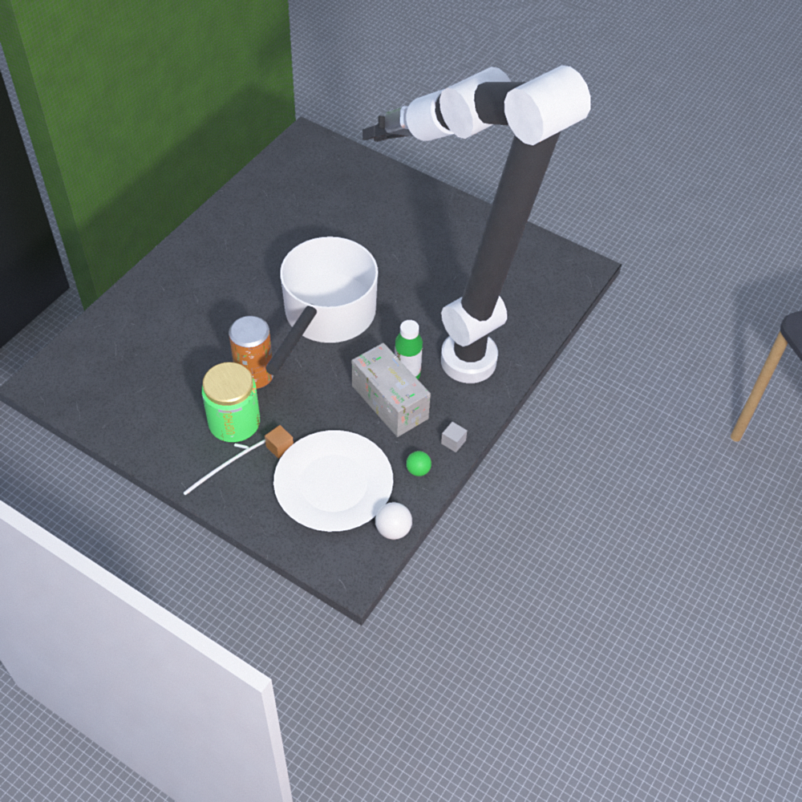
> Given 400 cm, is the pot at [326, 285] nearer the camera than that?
Yes
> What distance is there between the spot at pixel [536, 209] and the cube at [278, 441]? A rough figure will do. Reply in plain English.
The segment joining the spot at pixel [536, 209] and the cube at [278, 441] has a length of 183 cm.
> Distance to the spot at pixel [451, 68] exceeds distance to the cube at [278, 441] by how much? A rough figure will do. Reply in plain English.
Along the optical axis, the spot at pixel [451, 68] lies beyond the cube at [278, 441] by 199 cm.
